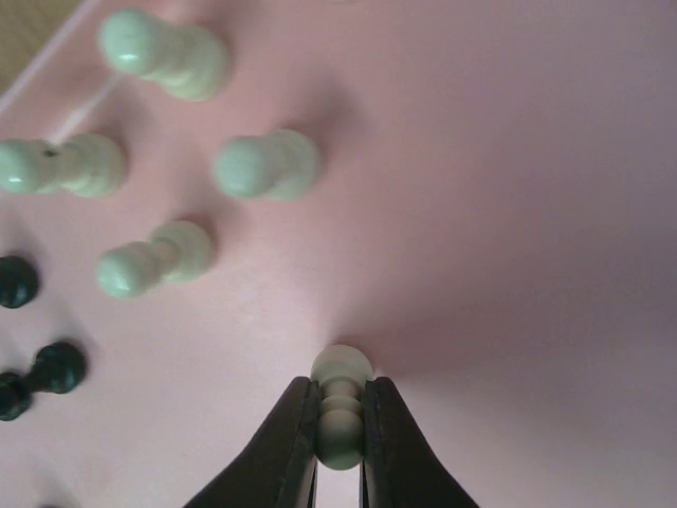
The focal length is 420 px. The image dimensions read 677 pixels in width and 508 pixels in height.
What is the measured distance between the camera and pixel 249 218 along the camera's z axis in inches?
4.07

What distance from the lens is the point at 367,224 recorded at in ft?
0.32

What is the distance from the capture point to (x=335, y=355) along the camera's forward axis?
0.10 m

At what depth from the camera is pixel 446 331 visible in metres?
0.10

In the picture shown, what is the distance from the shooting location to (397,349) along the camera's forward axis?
102 millimetres

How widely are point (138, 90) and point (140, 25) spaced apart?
3.5 cm

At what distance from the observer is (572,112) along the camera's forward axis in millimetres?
82

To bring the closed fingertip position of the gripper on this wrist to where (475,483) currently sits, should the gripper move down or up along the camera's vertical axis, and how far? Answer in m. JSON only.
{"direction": "down", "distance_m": 0.025}

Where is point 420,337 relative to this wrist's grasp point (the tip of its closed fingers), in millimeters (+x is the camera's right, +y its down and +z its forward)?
(19, -14, 4)

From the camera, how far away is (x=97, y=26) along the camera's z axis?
91 mm

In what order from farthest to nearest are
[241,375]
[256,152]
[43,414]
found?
1. [43,414]
2. [241,375]
3. [256,152]

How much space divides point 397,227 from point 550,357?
46 millimetres

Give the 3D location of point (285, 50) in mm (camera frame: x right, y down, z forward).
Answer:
(-12, -46, 93)

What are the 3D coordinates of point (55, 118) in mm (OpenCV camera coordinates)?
(-73, -35, 106)

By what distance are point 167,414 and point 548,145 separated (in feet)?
0.41

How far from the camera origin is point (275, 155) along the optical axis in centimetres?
7.7

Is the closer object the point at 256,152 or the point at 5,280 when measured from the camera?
the point at 256,152

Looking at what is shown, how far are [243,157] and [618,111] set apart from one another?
0.07 m

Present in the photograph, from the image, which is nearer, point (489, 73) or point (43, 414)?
point (489, 73)

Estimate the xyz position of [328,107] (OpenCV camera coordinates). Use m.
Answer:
(-0.002, -0.033, 0.093)

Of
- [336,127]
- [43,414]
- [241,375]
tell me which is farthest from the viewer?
[43,414]

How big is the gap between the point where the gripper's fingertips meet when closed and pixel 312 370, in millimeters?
10

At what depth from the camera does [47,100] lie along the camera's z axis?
0.331 feet

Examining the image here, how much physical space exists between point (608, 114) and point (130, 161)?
111 millimetres

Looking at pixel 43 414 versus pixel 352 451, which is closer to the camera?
pixel 352 451

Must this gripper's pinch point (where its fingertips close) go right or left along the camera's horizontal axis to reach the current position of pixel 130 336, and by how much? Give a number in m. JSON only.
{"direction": "left", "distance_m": 0.062}

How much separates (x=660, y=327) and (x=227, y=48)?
0.373 ft
